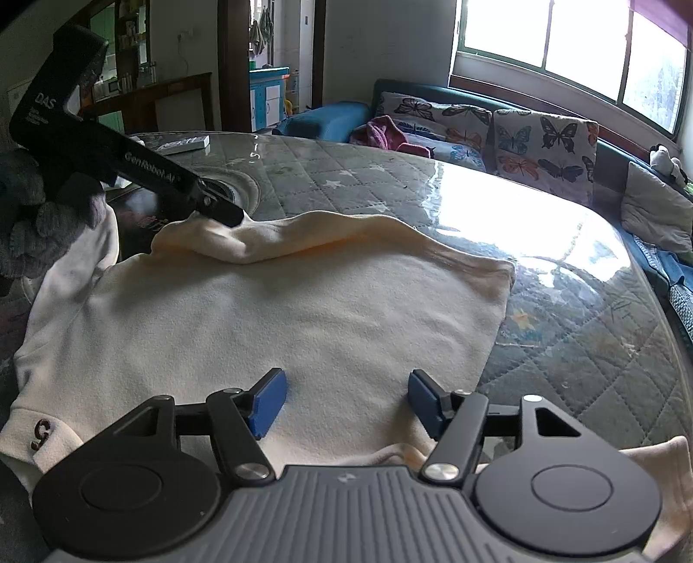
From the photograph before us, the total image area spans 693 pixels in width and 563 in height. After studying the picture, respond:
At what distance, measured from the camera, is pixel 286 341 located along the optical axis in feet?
0.625

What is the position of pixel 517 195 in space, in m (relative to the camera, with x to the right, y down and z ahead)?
(0.247, -0.149, 0.401)

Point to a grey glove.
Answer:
(39, 217)

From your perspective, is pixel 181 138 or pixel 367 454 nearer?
pixel 367 454

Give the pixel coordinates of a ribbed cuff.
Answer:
(39,438)

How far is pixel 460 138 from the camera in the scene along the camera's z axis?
1.443 m

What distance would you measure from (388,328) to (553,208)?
0.364 meters

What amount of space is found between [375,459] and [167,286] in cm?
19.5

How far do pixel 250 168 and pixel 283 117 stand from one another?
345.4 centimetres

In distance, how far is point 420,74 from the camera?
150.7 centimetres

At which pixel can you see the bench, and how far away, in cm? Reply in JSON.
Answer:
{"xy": [563, 243], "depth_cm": 31.2}

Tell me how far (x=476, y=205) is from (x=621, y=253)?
0.230 m

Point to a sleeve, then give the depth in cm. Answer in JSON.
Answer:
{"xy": [329, 234], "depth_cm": 25.5}

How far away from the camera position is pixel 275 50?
3030 mm

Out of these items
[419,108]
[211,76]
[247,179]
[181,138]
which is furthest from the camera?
[211,76]

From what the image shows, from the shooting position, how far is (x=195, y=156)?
0.470 m

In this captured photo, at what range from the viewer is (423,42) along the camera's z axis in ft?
4.491

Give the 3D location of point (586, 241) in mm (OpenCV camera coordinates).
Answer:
(308, -74, 324)

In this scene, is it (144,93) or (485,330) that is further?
(144,93)

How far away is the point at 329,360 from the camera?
181 mm

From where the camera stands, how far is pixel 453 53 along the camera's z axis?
55.82 inches
